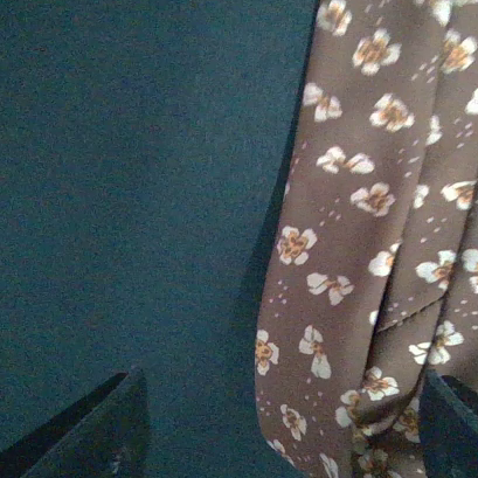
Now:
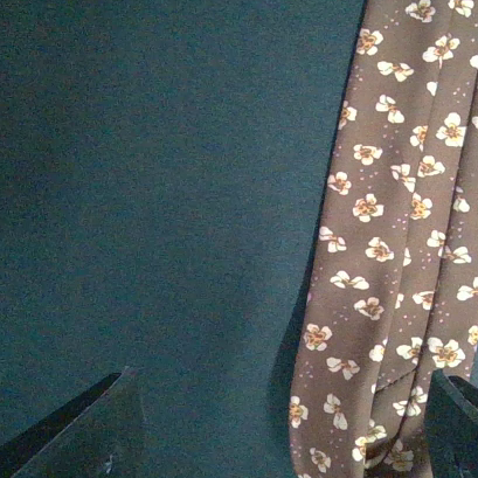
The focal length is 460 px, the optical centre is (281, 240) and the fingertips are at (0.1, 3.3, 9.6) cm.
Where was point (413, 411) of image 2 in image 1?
[438, 358]
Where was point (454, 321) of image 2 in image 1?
out of view
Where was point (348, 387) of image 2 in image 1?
[336, 316]
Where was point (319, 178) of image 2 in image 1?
[305, 13]
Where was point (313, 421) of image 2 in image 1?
[285, 366]
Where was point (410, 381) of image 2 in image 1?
[436, 315]
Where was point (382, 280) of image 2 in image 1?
[395, 158]
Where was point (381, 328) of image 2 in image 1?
[390, 228]
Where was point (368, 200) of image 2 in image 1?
[377, 40]
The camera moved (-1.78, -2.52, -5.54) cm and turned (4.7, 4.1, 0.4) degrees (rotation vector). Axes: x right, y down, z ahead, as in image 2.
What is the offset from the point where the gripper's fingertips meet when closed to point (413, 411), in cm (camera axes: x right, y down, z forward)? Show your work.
Match in image 1: (438, 358)
Lens distortion: small, but the point shifts too little to triangulate reliably
Depth by eye: about 17.3 cm
Right of the camera = (x - centre x) * depth / focal length = (413 - 281) * 17.3 / 460 = 5.0 cm
Down from the camera = (y - centre y) * depth / focal length = (411 - 240) * 17.3 / 460 = 6.4 cm
From the fingertips = (right, down, depth) - fingertips = (5.0, 6.4, 17.3) - (0.1, 3.3, 9.6) = (4.9, 3.1, 7.7) cm
Between the fingers? no
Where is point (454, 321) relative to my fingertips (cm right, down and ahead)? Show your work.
Match in image 1: out of view, so can't triangulate
Depth by eye: about 17.3 cm
Right of the camera = (x - centre x) * depth / focal length = (454 - 281) * 17.3 / 460 = 6.5 cm
Down from the camera = (y - centre y) * depth / focal length = (321 - 240) * 17.3 / 460 = 3.0 cm
From the fingertips = (right, down, depth) - fingertips = (6.5, 3.0, 17.3) - (0.1, 3.3, 9.6) = (6.4, -0.3, 7.7) cm
Between the fingers? no
